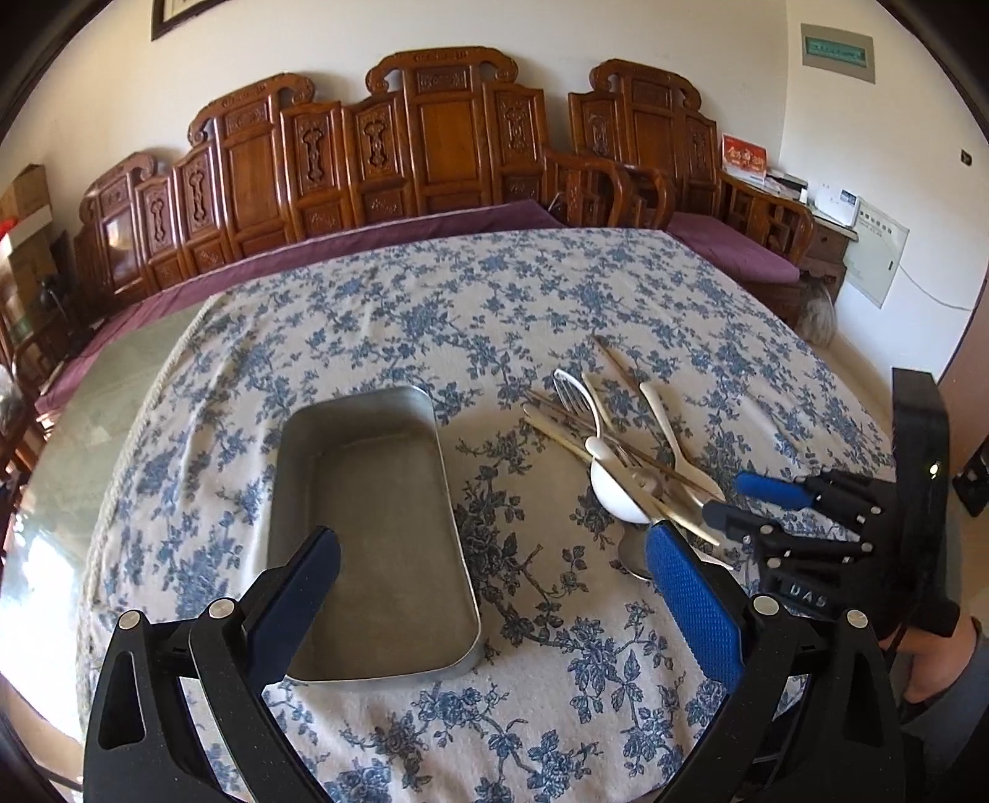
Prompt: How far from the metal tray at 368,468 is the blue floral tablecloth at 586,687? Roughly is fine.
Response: 0.23 meters

